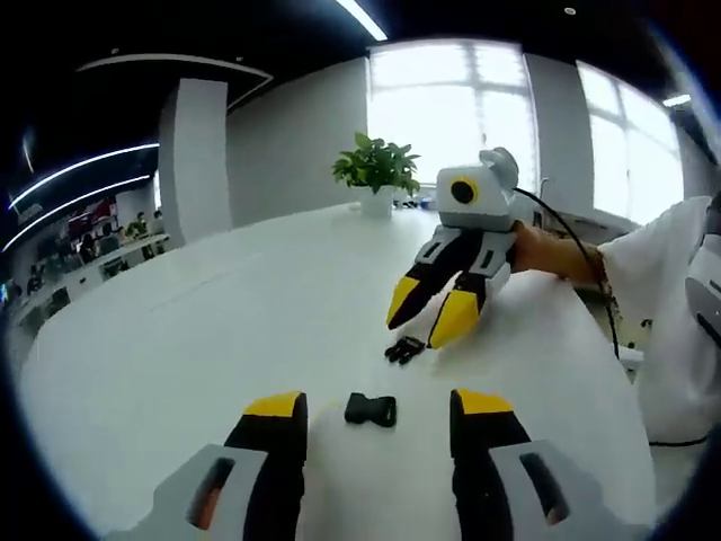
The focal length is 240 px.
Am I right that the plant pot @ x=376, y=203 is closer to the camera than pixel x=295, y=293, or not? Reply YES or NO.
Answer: NO
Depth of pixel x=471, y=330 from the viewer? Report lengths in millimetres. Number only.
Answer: 212
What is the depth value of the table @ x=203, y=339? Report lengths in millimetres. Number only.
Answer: 203
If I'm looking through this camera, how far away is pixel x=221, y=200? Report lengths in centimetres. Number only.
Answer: 241.7
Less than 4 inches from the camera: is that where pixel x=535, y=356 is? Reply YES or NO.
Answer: NO
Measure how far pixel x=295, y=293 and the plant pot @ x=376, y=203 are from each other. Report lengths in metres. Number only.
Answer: 0.732
